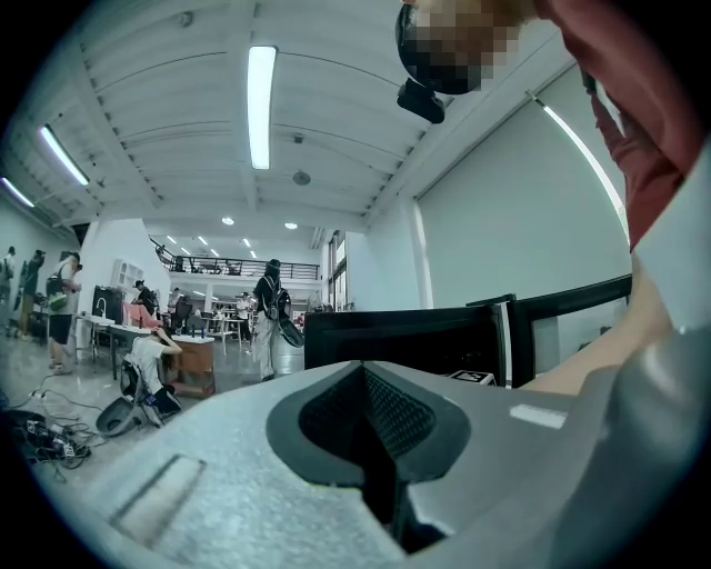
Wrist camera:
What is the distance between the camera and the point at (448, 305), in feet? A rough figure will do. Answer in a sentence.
I'd estimate 5 ft.
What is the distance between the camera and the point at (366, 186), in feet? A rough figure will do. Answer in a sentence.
I'd estimate 7 ft.
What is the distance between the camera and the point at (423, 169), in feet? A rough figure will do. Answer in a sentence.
I'd estimate 5 ft.
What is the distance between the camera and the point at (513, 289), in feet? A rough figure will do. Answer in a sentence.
I'd estimate 3 ft.
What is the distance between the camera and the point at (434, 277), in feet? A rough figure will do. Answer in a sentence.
I'd estimate 6 ft.
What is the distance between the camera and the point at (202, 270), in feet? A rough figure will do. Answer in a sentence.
I'd estimate 13 ft.
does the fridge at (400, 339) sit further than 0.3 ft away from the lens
yes
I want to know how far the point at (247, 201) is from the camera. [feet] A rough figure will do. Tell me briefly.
About 8 ft.
